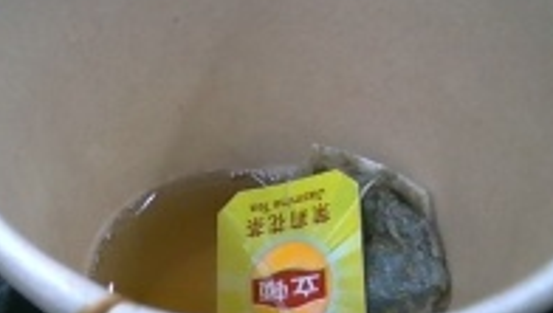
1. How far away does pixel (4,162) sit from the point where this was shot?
2.9 inches
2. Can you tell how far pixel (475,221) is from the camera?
3.7 inches
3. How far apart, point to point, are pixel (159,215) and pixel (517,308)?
3.5 inches
